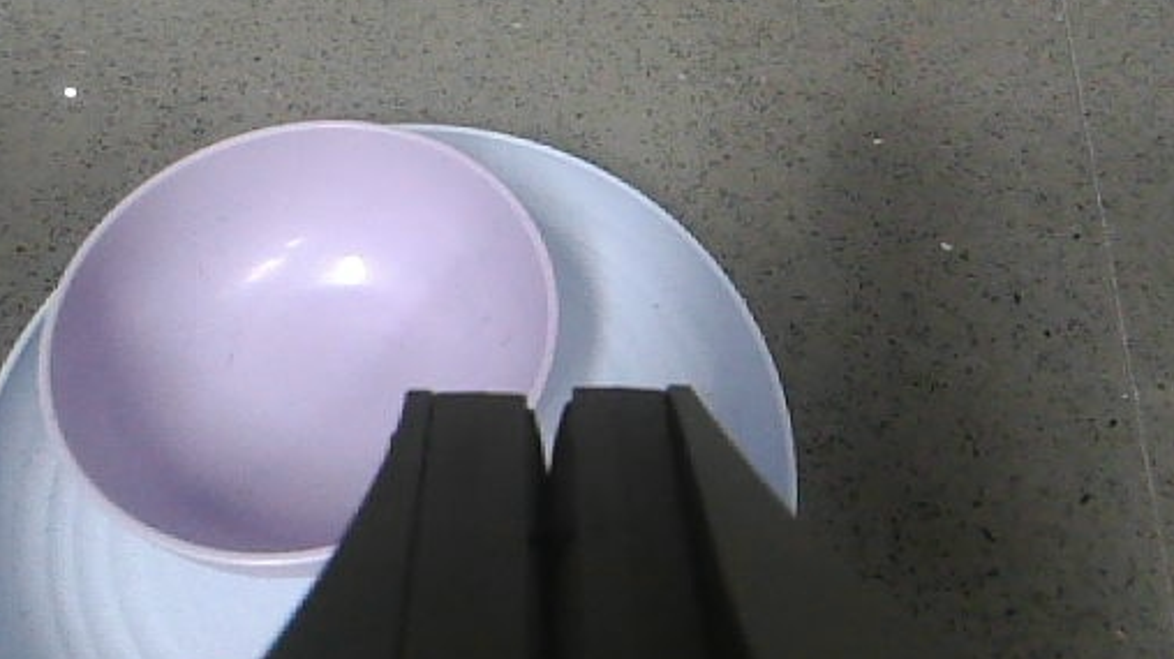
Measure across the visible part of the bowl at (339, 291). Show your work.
Physical span ≈ 13.1 cm
Edges: (92, 481), (490, 176)
Span in the image = √((490 − 92)² + (481 − 176)²) = 501 px
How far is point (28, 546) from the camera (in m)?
0.31
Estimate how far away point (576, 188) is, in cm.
37.3
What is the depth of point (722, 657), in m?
0.08
